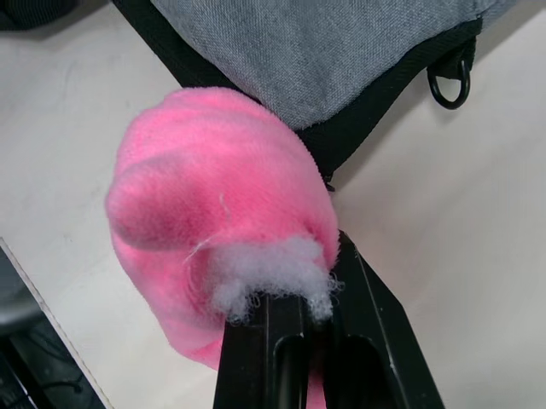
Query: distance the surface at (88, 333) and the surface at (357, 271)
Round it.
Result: 13 centimetres
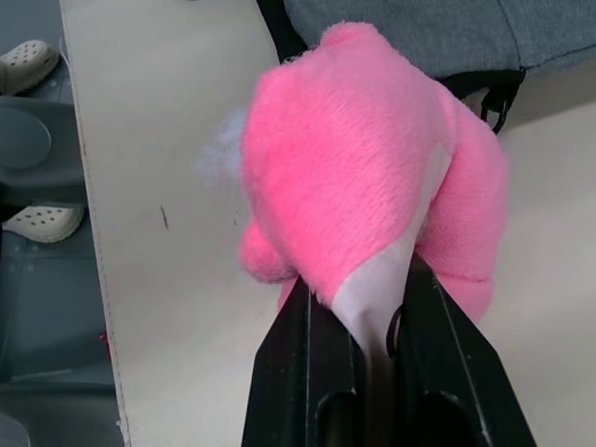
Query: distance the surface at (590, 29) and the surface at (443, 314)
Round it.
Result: 15 centimetres
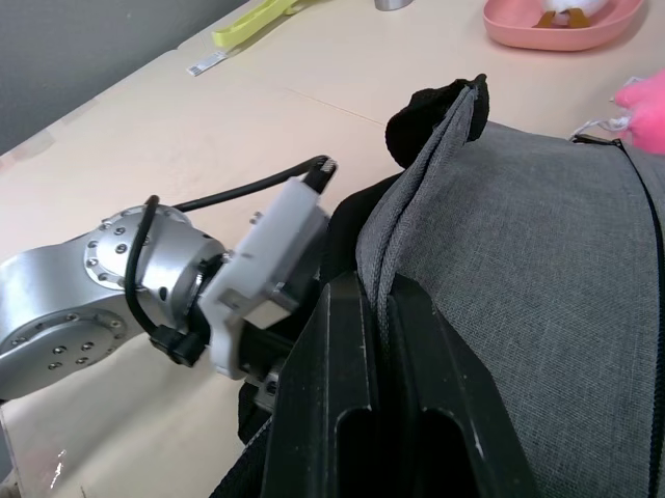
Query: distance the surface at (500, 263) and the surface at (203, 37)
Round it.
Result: 69 centimetres
